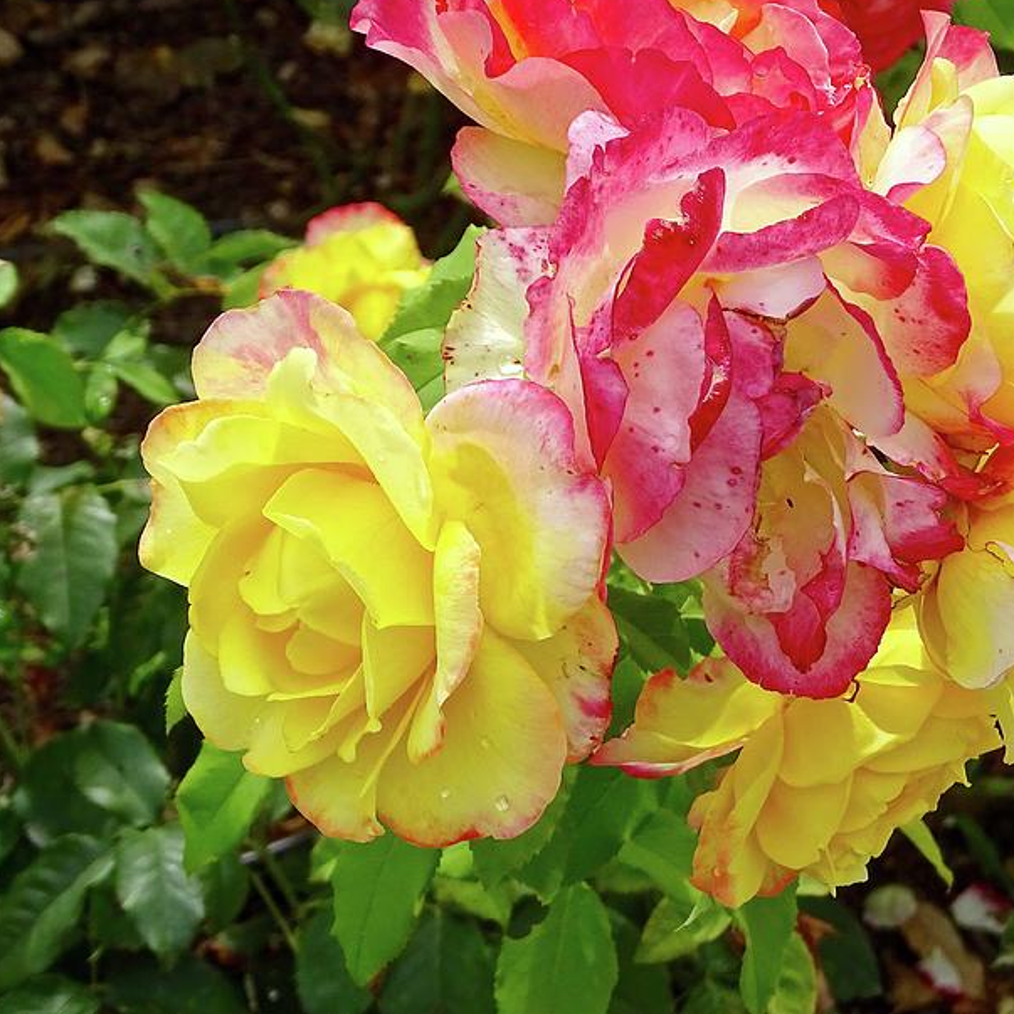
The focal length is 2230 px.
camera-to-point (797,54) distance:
18 inches
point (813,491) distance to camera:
18 inches
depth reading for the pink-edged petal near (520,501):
16 inches
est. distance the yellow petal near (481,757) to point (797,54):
6 inches
